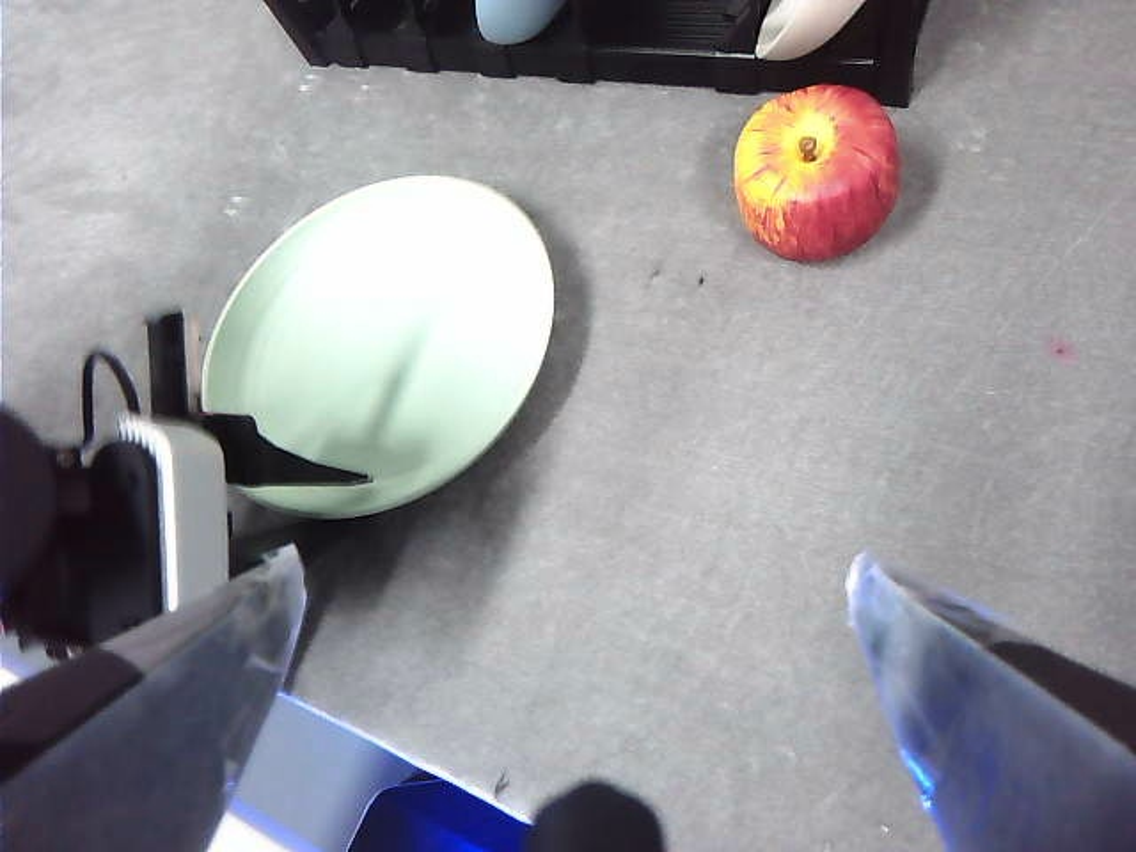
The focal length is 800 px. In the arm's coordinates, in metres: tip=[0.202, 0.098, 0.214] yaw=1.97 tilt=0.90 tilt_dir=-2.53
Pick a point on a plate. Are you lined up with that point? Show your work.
Plate: at (393, 320)
Going straight down, the gripper lands at: (710, 739)
Offset right in the image ≈ -0.160 m
Offset up in the image ≈ 0.220 m
Image right, in the arm's axes = (cos(yaw), sin(yaw)) = (cos(1.97), sin(1.97)) = (-0.389, 0.921)
Image up, in the arm's axes = (-sin(yaw), cos(yaw)) = (-0.921, -0.389)
Move = offset right · image right + offset up · image up = -0.160 · (-0.389, 0.921) + 0.220 · (-0.921, -0.389) = (-0.140, -0.233) m
Target = tip + move = (0.202, 0.098) + (-0.140, -0.233) = (0.062, -0.135) m
Length of the move = √((-0.140)² + (-0.233)²) = 0.272 m
Lined up (within 0.02 m)? 0.272 ≥ 0.02, so no
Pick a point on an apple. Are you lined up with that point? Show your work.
Apple: at (817, 173)
Going straight down, the gripper lands at: (710, 739)
Offset right in the image ≈ 0.066 m
Offset up in the image ≈ 0.210 m
Image right, in the arm's axes = (cos(yaw), sin(yaw)) = (cos(1.97), sin(1.97)) = (-0.389, 0.921)
Image up, in the arm's axes = (-sin(yaw), cos(yaw)) = (-0.921, -0.389)
Move = offset right · image right + offset up · image up = 0.066 · (-0.389, 0.921) + 0.210 · (-0.921, -0.389) = (-0.219, -0.021) m
Target = tip + move = (0.202, 0.098) + (-0.219, -0.021) = (-0.017, 0.077) m
Length of the move = √((-0.219)² + (-0.021)²) = 0.220 m
Lined up (within 0.02 m)? 0.220 ≥ 0.02, so no
